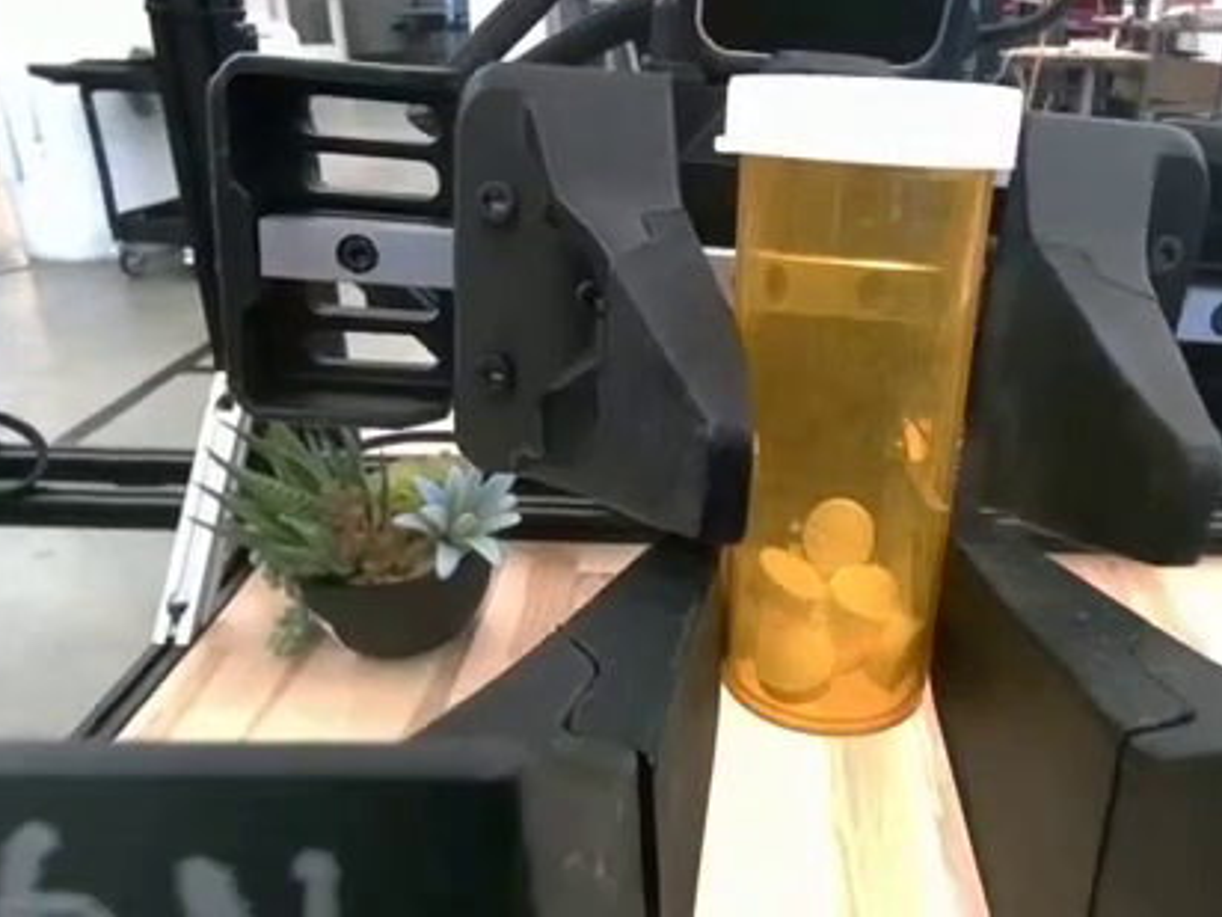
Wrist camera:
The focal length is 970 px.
**Give an estimate of the overall length of the white cap located at (x=802, y=117). In m, please.**
roughly 0.026 m

**depth from camera for the white cap located at (x=802, y=117)
In m, please.**
roughly 0.085 m

